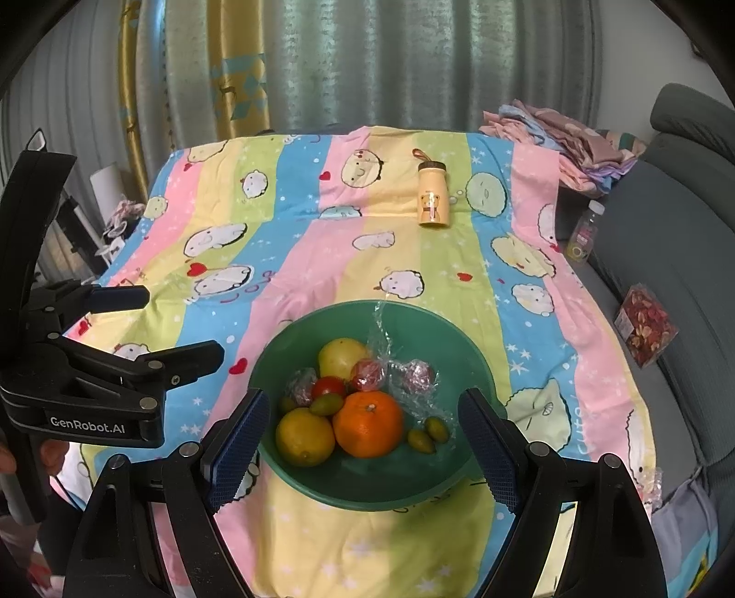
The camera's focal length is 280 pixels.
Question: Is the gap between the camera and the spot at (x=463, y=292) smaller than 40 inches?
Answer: Yes

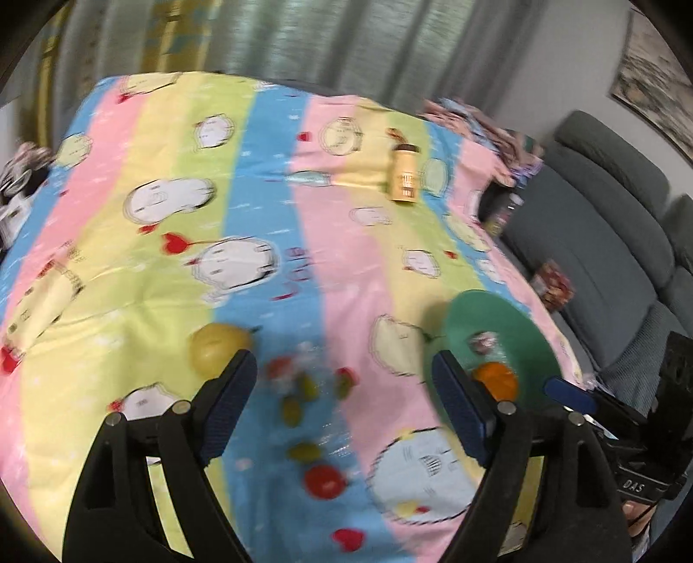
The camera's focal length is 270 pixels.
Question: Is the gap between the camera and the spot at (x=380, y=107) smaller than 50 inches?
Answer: Yes

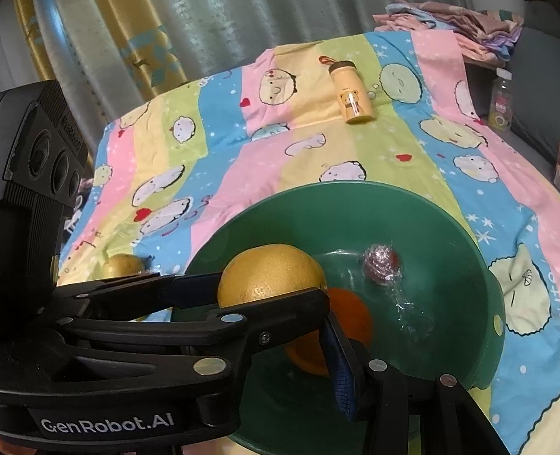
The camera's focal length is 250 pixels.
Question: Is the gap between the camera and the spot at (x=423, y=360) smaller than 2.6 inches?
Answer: No

